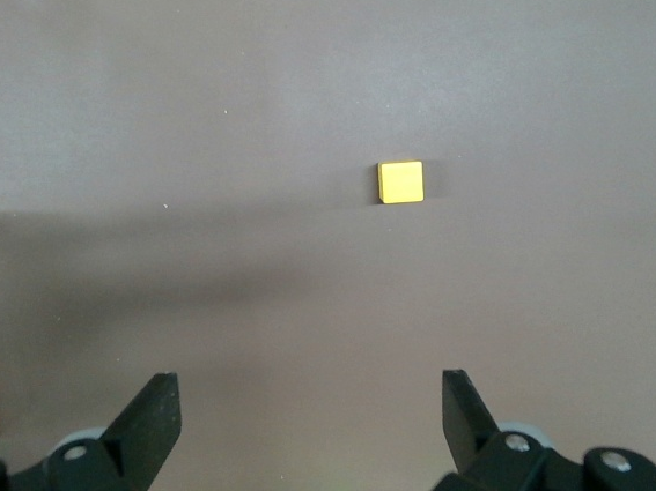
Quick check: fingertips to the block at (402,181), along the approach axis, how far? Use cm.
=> 40.1cm
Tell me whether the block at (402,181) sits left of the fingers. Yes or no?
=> no
